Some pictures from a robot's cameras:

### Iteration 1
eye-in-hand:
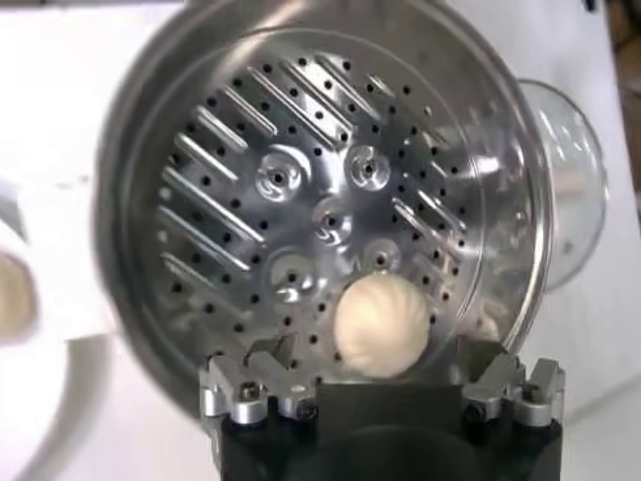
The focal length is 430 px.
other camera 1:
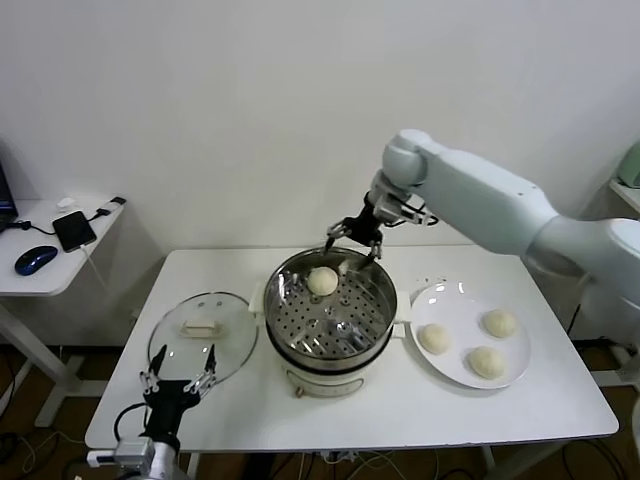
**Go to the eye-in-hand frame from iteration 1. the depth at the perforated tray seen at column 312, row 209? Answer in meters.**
0.326 metres

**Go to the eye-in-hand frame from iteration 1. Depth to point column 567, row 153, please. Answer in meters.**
0.591 metres


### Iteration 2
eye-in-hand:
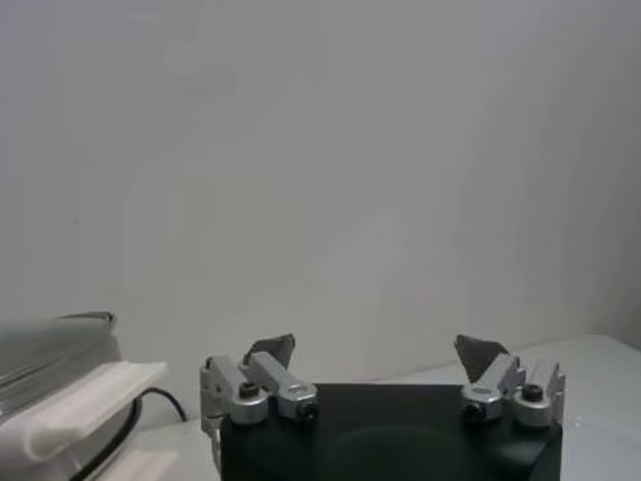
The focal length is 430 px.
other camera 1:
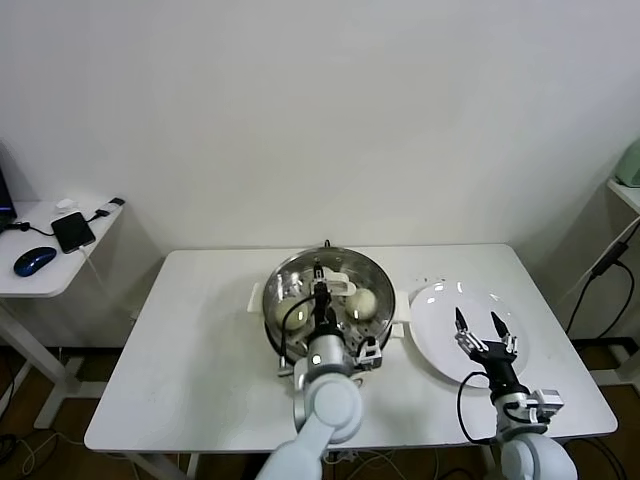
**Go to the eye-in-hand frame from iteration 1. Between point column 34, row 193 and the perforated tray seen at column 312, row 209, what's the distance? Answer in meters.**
0.262 metres

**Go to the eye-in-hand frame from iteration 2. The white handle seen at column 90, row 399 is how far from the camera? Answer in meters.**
0.234 metres

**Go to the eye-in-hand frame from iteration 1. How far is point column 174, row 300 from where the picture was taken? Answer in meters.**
0.291 metres

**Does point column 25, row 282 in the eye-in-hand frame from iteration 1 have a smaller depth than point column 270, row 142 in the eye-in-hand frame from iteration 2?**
Yes

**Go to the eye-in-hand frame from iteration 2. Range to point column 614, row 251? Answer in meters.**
0.587 metres

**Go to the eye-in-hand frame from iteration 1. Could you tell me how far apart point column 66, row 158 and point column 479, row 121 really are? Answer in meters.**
0.369 metres

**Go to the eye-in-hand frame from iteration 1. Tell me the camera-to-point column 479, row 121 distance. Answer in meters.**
0.336 metres

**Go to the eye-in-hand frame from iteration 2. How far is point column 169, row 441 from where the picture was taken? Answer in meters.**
0.606 metres

